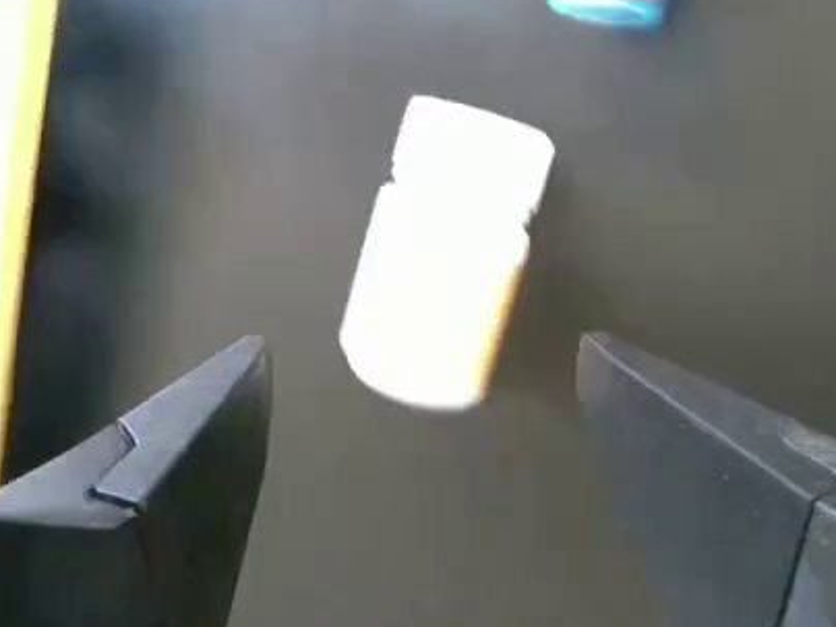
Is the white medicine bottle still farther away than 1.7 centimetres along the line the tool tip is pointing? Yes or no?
Yes.
